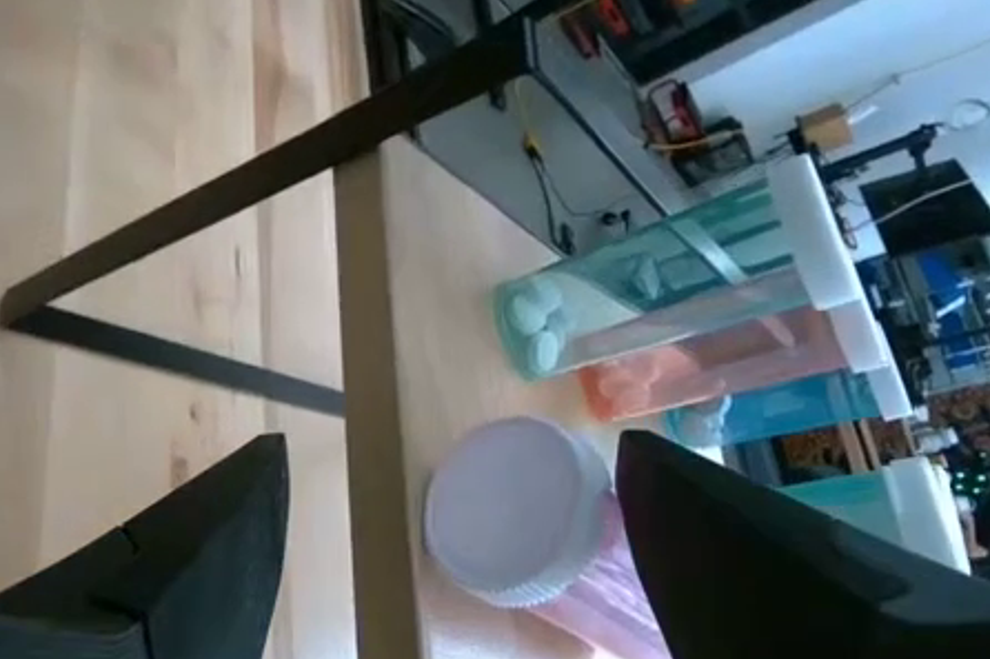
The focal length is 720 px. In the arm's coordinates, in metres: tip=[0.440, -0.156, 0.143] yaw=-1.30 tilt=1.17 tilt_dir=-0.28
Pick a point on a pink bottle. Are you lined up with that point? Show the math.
Pink bottle: pixel (527, 524)
Where the gripper would land if lowered vertically: (466, 460)
Error right in the image ≈ 0.003 m
Error up in the image ≈ -0.010 m
Image right, in the arm's axes = (cos(yaw), sin(yaw)) = (cos(-1.30), sin(-1.30)) = (0.267, -0.964)
Image up, in the arm's axes = (-sin(yaw), cos(yaw)) = (0.964, 0.267)
Move = error right × image right + error up × image up = 0.003 × (0.267, -0.964) + (-0.010) × (0.964, 0.267) = (-0.009, -0.006) m
New position = tip + move = (0.440, -0.156) + (-0.009, -0.006) = (0.431, -0.162) m
Length of the move = √((-0.009)² + (-0.006)²) = 0.011 m
Lined up (within 0.02 m)? 0.011 < 0.02, so yes
